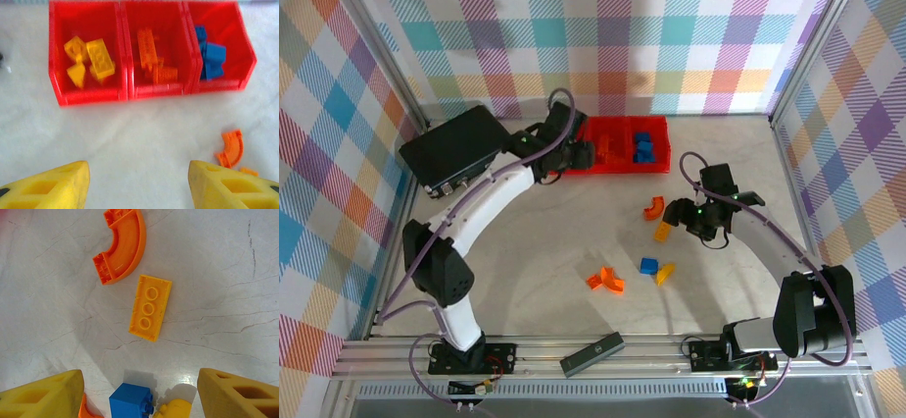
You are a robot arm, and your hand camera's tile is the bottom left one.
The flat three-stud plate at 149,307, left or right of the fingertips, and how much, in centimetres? 1.1 centimetres right.
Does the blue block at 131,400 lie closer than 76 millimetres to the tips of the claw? No.
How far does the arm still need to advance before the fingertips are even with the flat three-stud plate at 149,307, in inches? 3.7 inches.
